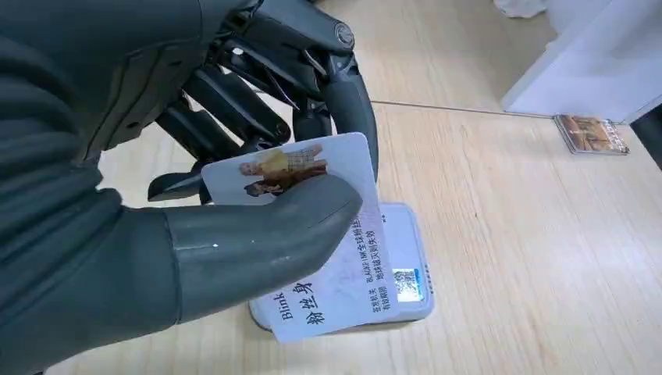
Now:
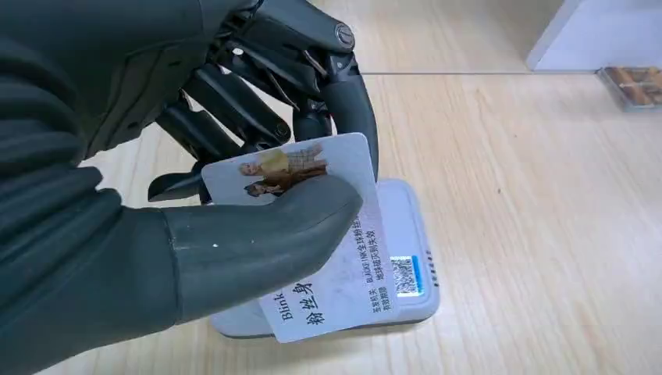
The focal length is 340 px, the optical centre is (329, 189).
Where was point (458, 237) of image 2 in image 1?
[444, 253]
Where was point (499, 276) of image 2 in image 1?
[474, 286]
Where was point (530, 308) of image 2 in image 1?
[496, 313]
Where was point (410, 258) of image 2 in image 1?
[413, 271]
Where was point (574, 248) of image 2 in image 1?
[530, 266]
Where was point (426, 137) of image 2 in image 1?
[420, 164]
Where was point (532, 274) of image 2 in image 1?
[498, 286]
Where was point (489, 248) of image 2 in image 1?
[467, 263]
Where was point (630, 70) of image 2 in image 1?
[577, 119]
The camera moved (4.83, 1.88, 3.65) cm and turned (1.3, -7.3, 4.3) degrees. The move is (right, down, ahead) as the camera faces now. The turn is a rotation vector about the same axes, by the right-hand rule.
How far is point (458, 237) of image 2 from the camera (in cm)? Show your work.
Match in image 1: (444, 253)
Lens distortion: small
With the camera's turn undone = (444, 253) rotated by (-1.3, 7.3, -4.3) degrees = (501, 254)
Parallax in x = 501 - 458 = 43 px
Pixels from centre = 501 - 329 = 172 px
Depth = (focal length * move right - pixels from centre * move ahead) / parallax = (340 * 4.83 - 172 * 3.65) / 43 = (1642.2 - 627.8) / 43 = 1014.4 / 43 = 23.6 cm
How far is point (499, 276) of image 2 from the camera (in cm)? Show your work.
Match in image 1: (474, 286)
Lens distortion: small
With the camera's turn undone = (474, 286) rotated by (-1.3, 7.3, -4.3) degrees = (538, 288)
Parallax in x = 538 - 499 = 39 px
Pixels from centre = 538 - 329 = 209 px
Depth = (focal length * move right - pixels from centre * move ahead) / parallax = (340 * 4.83 - 209 * 3.65) / 39 = (1642.2 - 762.85) / 39 = 879.35 / 39 = 22.5 cm
